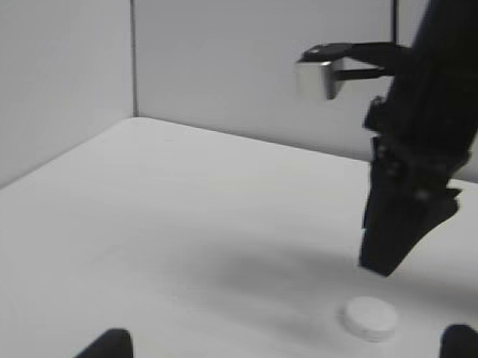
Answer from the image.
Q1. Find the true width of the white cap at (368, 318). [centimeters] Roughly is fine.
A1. 4 centimeters

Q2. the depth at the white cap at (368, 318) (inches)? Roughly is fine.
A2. 16 inches

